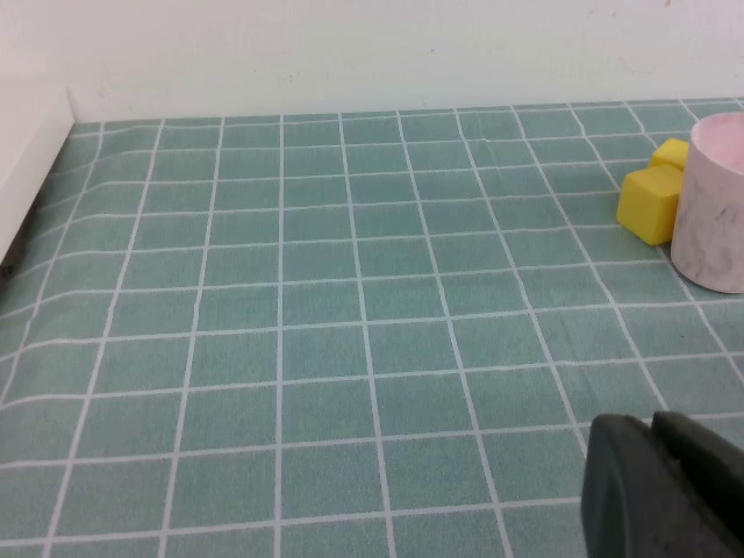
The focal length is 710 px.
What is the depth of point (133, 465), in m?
0.334
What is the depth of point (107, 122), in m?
0.604
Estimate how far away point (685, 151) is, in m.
0.476
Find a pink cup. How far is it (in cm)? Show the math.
Position in the image: (719, 204)
Edge pixels: (707, 116), (707, 287)
Span in the image = 287 - 116 = 171 px
Real span ≈ 10.0 cm
Distance = focal length × real span / span in the image = 710 × 10.0 / 171 = 41.5 cm
